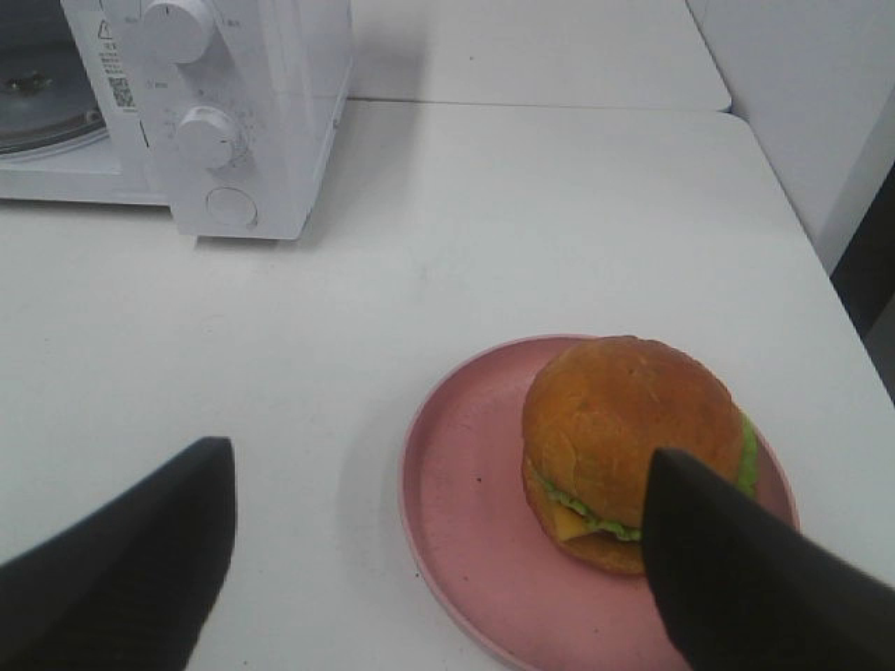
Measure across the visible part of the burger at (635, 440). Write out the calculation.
Real size ≈ 11.5 cm
Opposite edges: (533, 510), (721, 382)
Size in the image = √((721 − 533)² + (510 − 382)²) = 227 px
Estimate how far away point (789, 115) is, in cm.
60.9
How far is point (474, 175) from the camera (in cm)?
61.3
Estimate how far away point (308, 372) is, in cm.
45.6
